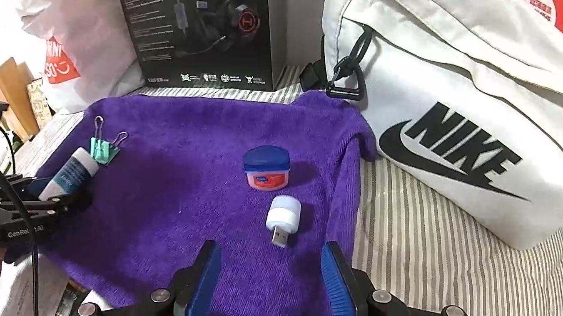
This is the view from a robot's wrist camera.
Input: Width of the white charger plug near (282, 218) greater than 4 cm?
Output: No.
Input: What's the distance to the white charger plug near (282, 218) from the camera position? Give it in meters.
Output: 0.175 m.
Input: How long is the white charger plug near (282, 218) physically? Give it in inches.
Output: 1.4 in.
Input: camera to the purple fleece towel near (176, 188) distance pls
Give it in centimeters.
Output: 22.3 cm.
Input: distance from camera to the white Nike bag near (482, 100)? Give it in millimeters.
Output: 130 mm.
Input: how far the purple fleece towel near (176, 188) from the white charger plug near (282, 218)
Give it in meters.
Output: 0.108 m.
